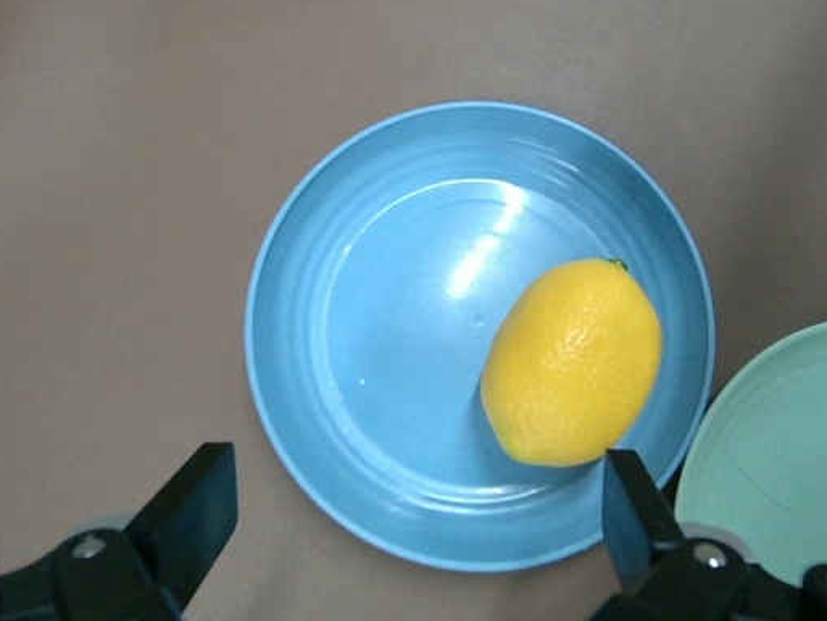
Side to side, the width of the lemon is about 59mm.
